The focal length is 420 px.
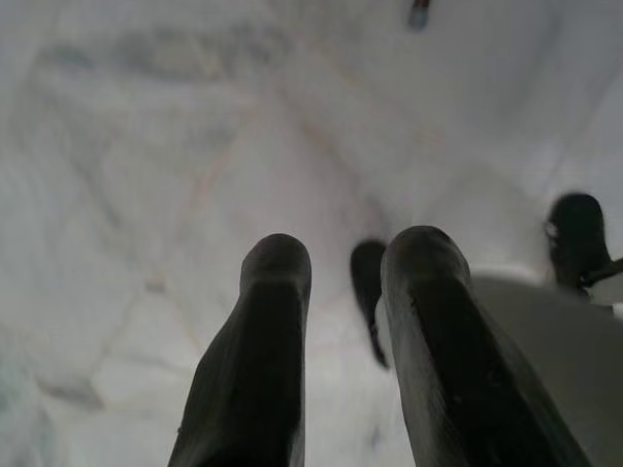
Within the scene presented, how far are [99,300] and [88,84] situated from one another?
0.308 meters

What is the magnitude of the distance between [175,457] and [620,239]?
0.647 m

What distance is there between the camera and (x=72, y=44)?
586mm

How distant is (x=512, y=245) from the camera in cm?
56.3

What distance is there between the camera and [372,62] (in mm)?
550

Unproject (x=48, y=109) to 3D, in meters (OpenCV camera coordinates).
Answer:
(-0.371, -0.175, 0.597)

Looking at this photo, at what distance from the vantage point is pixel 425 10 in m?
0.524

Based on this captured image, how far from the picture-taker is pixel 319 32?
21.77 inches

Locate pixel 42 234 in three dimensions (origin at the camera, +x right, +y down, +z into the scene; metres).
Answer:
(-0.392, 0.002, 0.614)

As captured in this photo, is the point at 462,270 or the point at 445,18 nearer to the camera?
the point at 462,270

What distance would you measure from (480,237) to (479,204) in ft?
0.147

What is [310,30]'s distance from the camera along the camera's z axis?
554mm

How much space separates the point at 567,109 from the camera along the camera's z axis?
53.7 cm

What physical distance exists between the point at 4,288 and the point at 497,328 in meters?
0.744

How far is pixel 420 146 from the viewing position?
1.827 feet

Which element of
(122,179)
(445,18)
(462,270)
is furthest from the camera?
(122,179)

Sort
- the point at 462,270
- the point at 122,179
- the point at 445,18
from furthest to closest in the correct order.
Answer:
the point at 122,179, the point at 445,18, the point at 462,270

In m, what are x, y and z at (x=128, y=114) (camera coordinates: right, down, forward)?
(-0.254, -0.165, 0.586)

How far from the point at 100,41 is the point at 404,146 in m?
0.441

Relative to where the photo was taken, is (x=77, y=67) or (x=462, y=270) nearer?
(x=462, y=270)

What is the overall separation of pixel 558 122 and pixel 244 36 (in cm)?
42.7

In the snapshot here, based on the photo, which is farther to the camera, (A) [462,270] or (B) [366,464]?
(B) [366,464]

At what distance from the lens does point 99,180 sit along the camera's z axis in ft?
1.964
